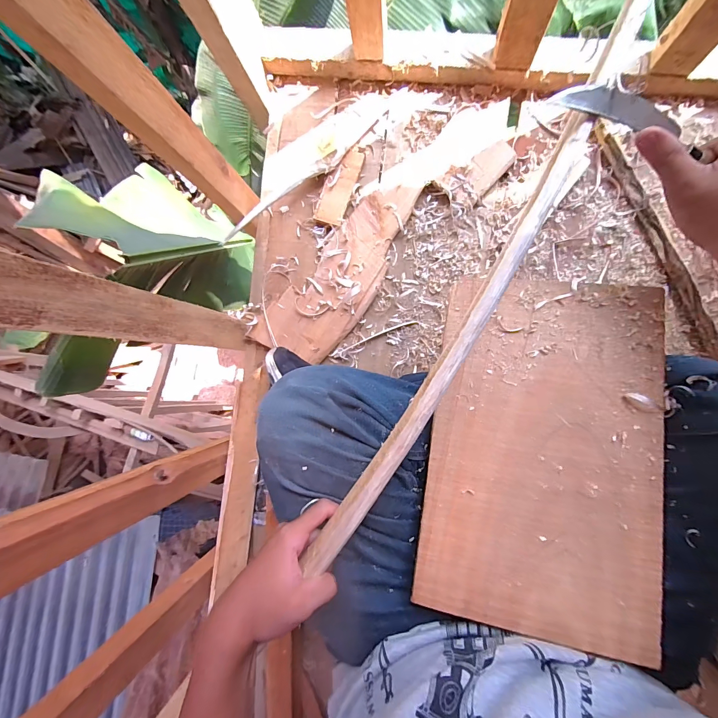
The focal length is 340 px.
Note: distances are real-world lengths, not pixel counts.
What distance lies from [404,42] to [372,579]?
0.690 m

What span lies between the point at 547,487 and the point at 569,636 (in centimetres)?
12.2

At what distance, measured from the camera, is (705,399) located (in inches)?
12.23

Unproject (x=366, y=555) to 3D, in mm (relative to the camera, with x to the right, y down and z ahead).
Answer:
(8, 199, 345)

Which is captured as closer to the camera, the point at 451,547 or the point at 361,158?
the point at 451,547

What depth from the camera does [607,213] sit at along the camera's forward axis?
0.490m

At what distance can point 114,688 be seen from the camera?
0.379m

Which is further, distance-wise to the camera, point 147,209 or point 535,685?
point 147,209

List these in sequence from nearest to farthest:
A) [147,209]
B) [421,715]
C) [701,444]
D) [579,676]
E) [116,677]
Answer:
[421,715], [579,676], [701,444], [116,677], [147,209]

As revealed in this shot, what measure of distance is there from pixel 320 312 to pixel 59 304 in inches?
12.65

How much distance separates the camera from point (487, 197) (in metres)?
0.517

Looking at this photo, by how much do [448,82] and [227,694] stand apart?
2.480 feet

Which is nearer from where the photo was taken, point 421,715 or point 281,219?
point 421,715

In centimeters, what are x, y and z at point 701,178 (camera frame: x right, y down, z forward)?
(24.6, -12.9, 24.5)

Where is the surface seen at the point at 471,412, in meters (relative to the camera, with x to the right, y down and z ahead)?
(0.111, 0.053, 0.338)

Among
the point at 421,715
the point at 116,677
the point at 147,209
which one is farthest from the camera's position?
the point at 147,209

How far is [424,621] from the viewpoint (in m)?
0.338

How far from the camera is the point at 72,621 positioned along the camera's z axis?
1.479 metres

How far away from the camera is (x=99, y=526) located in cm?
33.9

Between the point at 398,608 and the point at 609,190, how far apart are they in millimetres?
604

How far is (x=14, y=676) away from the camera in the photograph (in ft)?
4.960

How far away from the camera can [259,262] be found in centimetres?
56.3

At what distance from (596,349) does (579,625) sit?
0.244m
